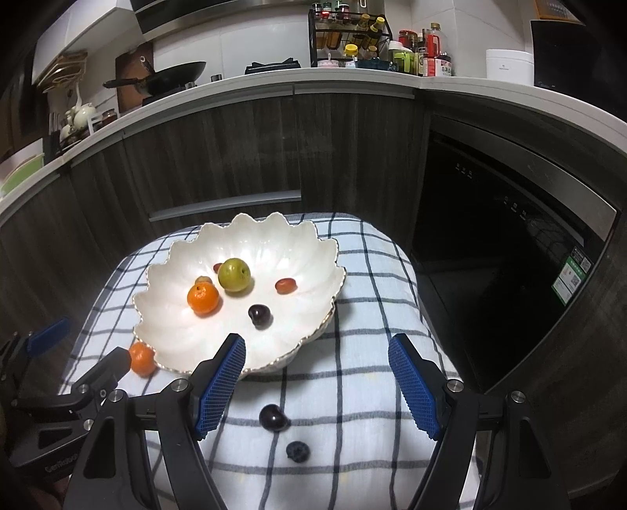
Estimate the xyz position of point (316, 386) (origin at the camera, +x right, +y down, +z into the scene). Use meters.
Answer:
(0.000, 0.123, 0.236)

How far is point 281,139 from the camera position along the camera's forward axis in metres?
0.626

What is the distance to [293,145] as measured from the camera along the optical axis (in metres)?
0.644

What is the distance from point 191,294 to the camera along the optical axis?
0.966ft

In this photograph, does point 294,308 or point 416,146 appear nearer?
point 294,308

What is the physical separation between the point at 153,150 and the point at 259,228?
0.573 m

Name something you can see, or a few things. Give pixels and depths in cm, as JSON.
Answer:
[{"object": "blueberry", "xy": [298, 449], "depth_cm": 17.3}, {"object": "dark cherry", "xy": [273, 418], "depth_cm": 19.2}]

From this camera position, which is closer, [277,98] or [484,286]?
[484,286]

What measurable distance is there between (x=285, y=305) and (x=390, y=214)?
63.7cm

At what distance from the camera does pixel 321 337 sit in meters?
0.285

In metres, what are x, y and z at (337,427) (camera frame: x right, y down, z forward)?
(0.020, 0.152, 0.199)

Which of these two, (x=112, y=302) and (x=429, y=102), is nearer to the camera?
(x=112, y=302)

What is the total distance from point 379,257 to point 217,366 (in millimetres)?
337

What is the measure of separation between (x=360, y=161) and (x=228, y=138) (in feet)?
1.343

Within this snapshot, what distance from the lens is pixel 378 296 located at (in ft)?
1.065

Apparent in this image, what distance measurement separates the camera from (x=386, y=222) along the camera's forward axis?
2.771 ft

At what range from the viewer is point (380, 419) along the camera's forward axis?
7.83 inches

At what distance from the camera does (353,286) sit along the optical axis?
0.346 meters
